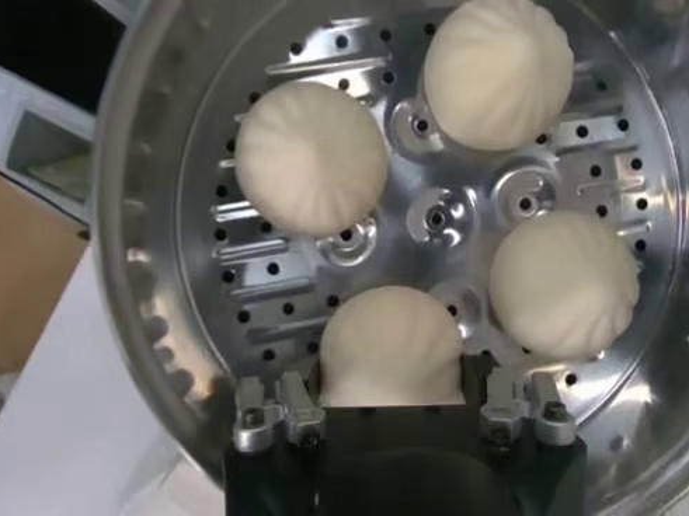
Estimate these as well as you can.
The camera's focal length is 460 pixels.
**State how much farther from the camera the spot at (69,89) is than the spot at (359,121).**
By about 22.6 inches.

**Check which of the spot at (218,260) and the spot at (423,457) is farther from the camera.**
The spot at (218,260) is the more distant one.

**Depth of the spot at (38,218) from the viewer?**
The depth is 42.9 inches.

